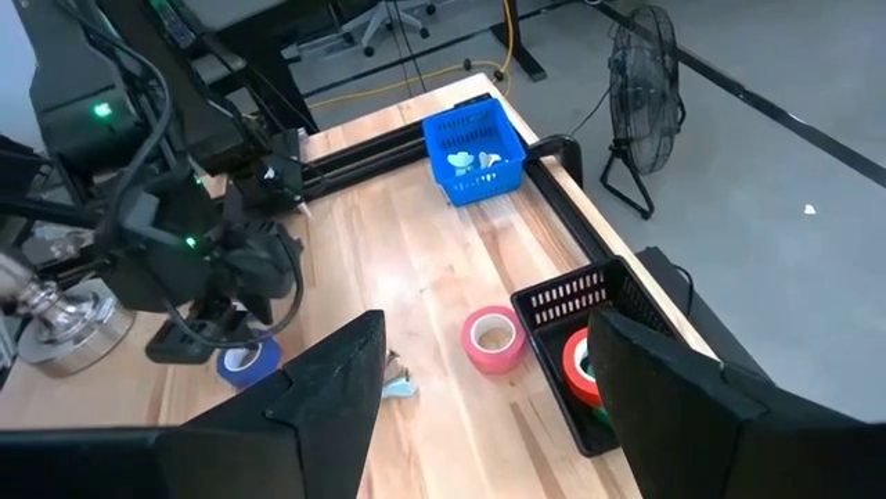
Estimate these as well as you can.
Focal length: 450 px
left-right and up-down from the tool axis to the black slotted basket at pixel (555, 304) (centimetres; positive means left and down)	(-9.2, +14.6)
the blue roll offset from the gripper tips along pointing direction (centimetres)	30.5
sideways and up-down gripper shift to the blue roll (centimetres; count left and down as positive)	(+23.1, +22.8)
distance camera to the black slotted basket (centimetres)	43.2
